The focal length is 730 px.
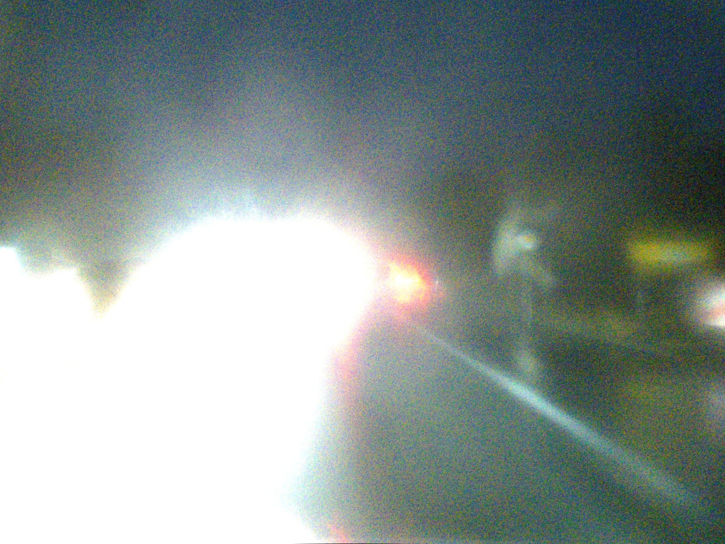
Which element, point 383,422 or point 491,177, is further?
point 491,177

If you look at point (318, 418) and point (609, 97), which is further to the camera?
point (609, 97)

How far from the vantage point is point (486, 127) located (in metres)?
27.0

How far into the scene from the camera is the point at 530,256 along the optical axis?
27.1m

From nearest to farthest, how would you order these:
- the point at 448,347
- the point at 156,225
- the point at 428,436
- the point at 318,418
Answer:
the point at 428,436
the point at 318,418
the point at 156,225
the point at 448,347

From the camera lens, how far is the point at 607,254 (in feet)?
61.3

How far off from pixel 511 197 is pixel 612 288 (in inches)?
356

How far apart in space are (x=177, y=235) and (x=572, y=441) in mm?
7278

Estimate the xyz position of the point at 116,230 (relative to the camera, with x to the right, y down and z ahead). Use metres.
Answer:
(-3.85, -0.62, 11.38)

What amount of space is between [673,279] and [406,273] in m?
32.9

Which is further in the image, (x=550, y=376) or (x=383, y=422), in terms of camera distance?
(x=550, y=376)

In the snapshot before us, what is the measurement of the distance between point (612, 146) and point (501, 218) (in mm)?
8696

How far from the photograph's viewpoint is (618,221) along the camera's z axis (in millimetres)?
18612

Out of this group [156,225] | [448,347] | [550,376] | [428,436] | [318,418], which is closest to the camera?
[428,436]

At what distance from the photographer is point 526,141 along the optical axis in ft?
88.3

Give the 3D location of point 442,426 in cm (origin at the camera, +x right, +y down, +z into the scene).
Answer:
(78, 145, 724)

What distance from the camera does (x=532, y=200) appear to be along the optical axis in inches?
1065

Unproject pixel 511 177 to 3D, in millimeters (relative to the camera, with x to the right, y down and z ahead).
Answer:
(5519, -3340, 27133)

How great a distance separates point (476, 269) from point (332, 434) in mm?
20980

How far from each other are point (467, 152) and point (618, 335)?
34.8 ft

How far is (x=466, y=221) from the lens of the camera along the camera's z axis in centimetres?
2759

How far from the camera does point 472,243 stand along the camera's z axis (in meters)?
27.4

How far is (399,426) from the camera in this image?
7.43 meters
